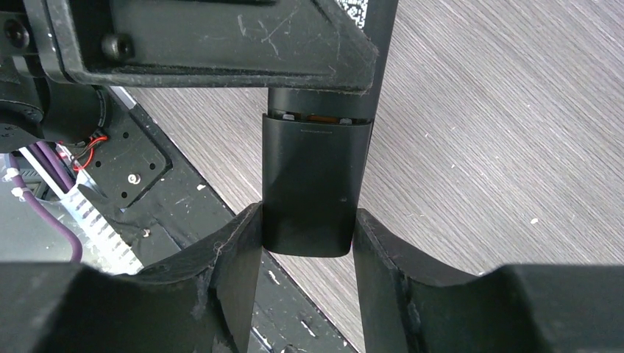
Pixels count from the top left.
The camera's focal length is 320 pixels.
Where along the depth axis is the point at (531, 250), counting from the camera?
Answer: 26.5 centimetres
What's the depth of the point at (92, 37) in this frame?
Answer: 7.8 centimetres
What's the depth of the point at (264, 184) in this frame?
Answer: 13.4 centimetres
